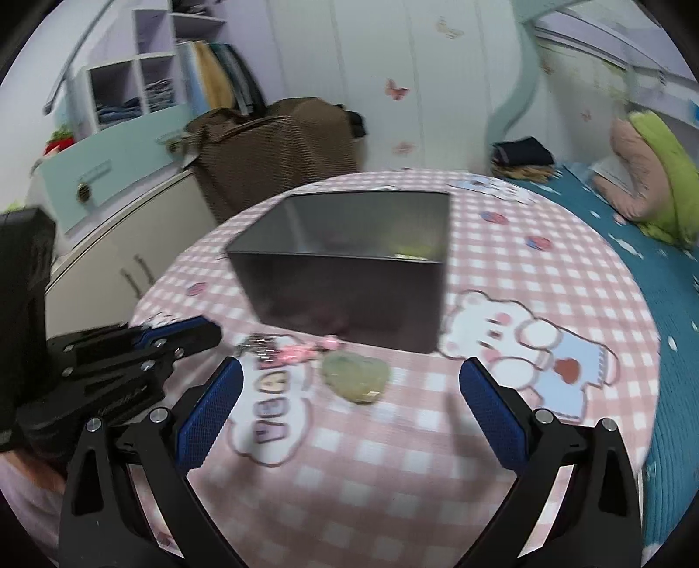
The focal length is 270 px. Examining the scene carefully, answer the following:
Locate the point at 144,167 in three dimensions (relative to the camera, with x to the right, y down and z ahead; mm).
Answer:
(-734, -421, 691)

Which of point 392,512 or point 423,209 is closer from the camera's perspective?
point 392,512

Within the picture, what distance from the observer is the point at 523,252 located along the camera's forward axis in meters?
0.217

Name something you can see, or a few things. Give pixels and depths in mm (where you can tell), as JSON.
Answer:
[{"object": "jade pendant", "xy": [356, 375], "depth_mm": 146}, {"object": "teal cover", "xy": [633, 244]}]

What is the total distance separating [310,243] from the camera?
0.257 metres

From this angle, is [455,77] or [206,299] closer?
[206,299]

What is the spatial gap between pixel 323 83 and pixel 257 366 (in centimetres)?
154.8

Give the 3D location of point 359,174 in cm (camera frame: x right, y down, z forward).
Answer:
(2.0, -20.3, 47.1)

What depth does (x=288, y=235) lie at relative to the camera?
0.242m

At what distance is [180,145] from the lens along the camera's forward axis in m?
0.784

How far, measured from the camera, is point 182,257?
34.0cm

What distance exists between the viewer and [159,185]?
2.397 feet

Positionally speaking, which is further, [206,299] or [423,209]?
[206,299]

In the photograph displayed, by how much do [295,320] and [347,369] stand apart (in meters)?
0.055

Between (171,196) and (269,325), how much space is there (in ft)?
2.800

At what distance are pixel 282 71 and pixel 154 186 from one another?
0.987m

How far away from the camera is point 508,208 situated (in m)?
0.289

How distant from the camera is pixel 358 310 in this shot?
0.508ft
